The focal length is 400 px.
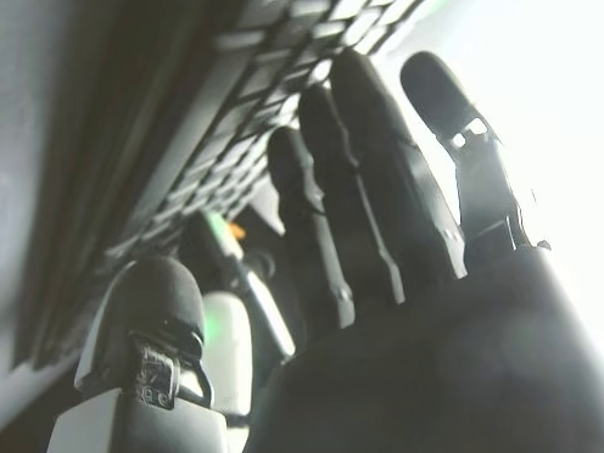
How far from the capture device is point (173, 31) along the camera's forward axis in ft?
0.312

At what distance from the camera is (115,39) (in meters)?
0.105

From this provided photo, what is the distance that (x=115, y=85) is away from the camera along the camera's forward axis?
0.374ft

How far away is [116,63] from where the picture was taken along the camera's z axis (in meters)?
0.110

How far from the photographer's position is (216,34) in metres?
0.097
